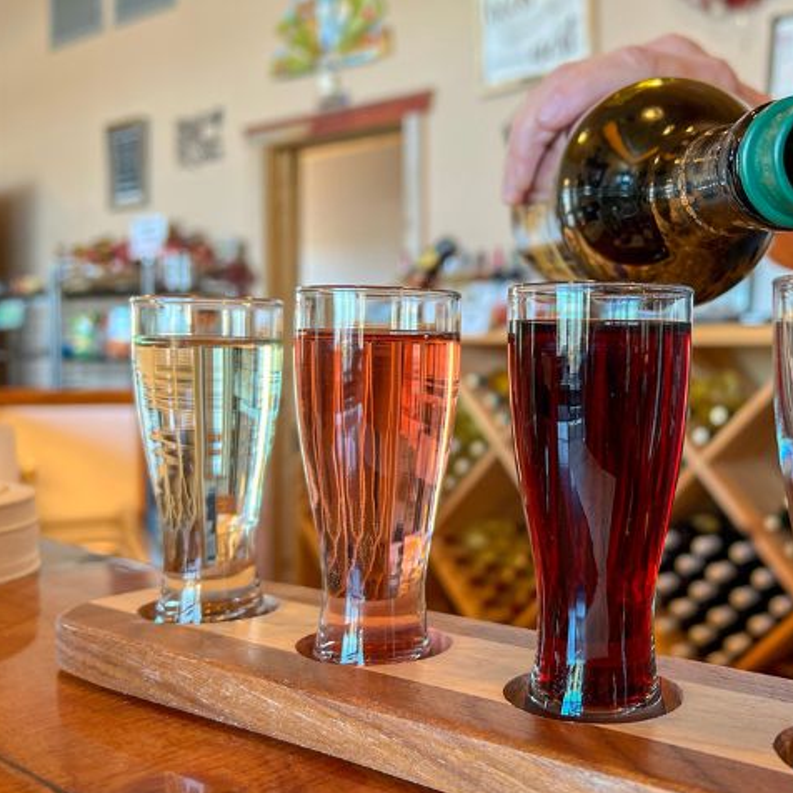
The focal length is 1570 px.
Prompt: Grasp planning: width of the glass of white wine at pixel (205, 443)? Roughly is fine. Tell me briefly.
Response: 2 inches, roughly.

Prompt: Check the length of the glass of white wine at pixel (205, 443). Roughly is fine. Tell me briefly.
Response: It comes to about 5 inches.

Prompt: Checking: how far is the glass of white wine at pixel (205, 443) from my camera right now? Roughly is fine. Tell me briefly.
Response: The camera is 24 inches from the glass of white wine at pixel (205, 443).

